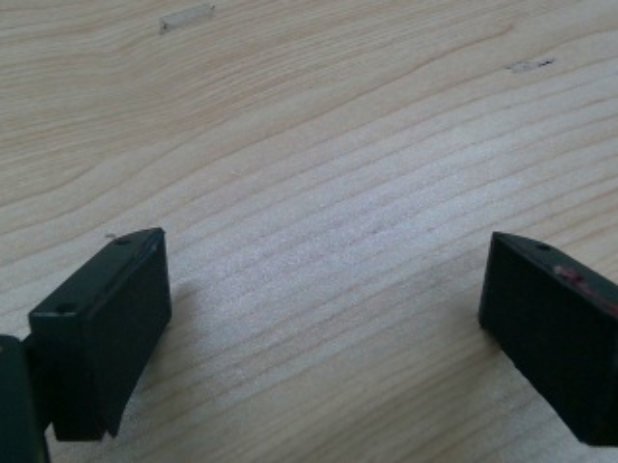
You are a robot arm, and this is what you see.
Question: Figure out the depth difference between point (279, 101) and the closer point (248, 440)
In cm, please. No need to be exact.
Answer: 5 cm

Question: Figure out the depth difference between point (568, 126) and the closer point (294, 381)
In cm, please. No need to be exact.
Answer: 4 cm

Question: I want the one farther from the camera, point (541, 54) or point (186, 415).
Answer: Point (541, 54)

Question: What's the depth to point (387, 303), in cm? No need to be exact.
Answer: 11 cm

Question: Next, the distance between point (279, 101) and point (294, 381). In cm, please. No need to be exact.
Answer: 9 cm

